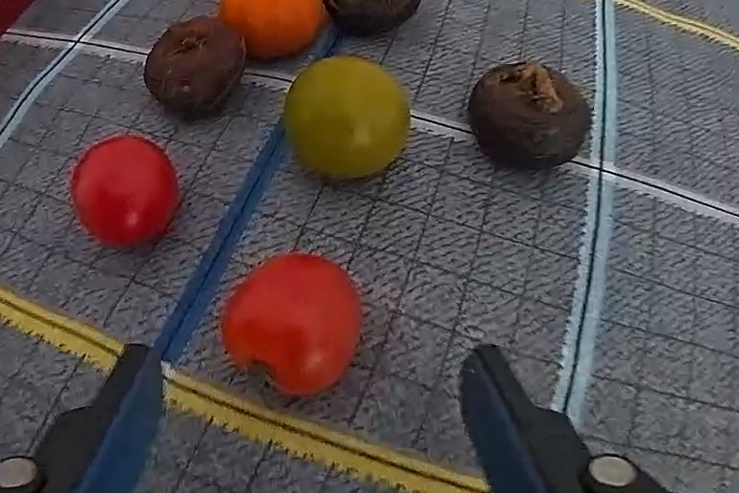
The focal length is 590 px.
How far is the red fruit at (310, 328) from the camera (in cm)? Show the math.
True size ~ 3.1 cm
Opposite edges: (236, 287), (354, 353)
Size in pixels = sqrt((354 - 236)**2 + (353 - 287)**2) = 135 px
Distance = focal length * true size / size in pixels = 590 * 3.1 / 135 = 13.5 cm
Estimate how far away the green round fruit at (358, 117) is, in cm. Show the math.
True size ~ 3.5 cm
Opposite edges: (283, 117), (409, 117)
Size in pixels = 409 - 283 = 126 px
Distance = focal length * true size / size in pixels = 590 * 3.5 / 126 = 16.4 cm
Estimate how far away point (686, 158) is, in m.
0.178
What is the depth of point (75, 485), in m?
0.070
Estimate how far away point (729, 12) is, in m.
0.229
